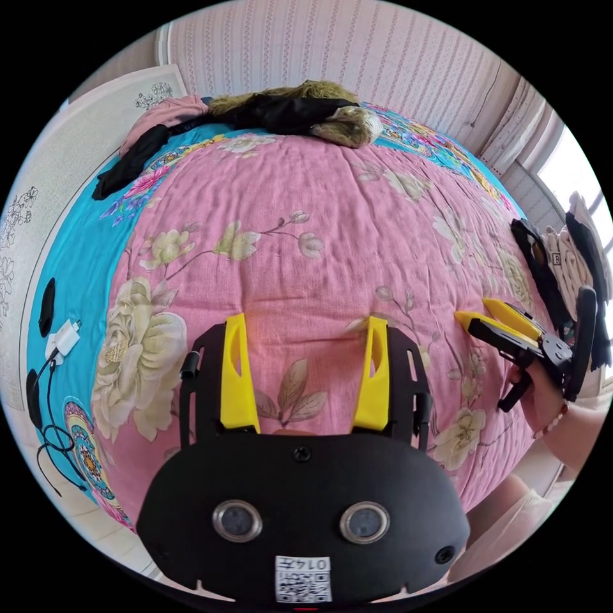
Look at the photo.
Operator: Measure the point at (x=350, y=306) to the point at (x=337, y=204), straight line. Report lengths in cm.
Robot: 17.3 cm
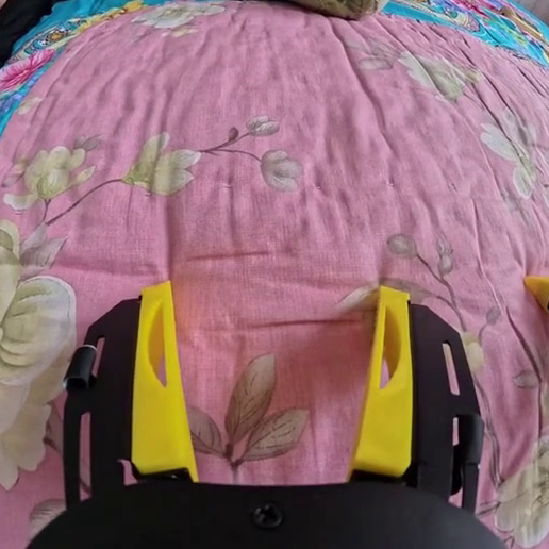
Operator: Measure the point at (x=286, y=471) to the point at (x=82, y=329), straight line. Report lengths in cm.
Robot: 16.0 cm
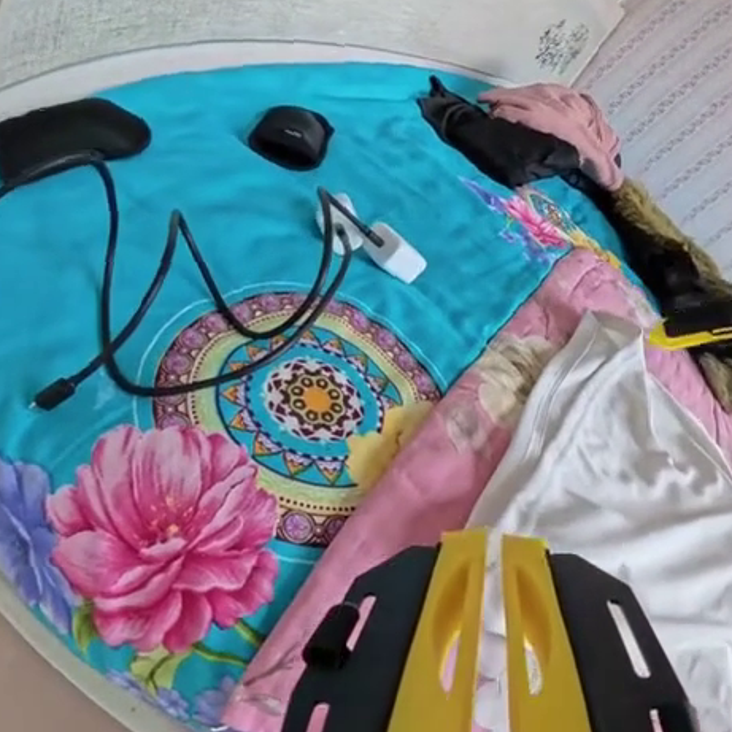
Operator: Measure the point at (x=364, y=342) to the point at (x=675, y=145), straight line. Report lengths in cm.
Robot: 213.8 cm
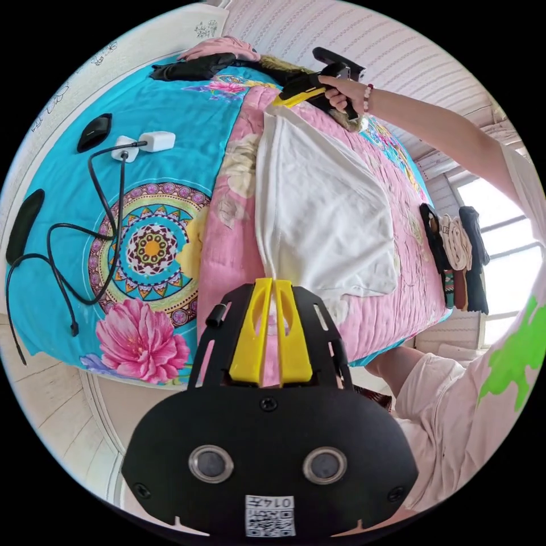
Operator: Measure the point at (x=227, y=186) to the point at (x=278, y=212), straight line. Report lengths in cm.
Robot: 9.0 cm
